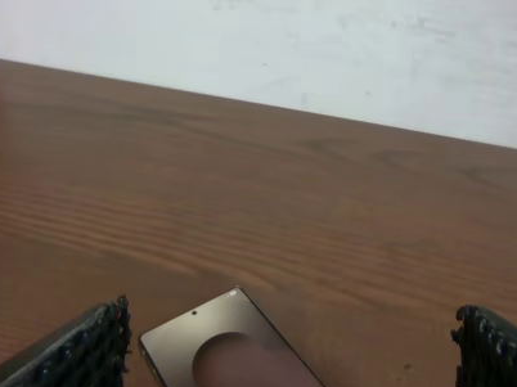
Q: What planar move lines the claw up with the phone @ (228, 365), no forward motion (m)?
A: 0.047 meters left and 0.146 meters down, roughly.
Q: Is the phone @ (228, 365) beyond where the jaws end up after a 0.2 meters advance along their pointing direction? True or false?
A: false
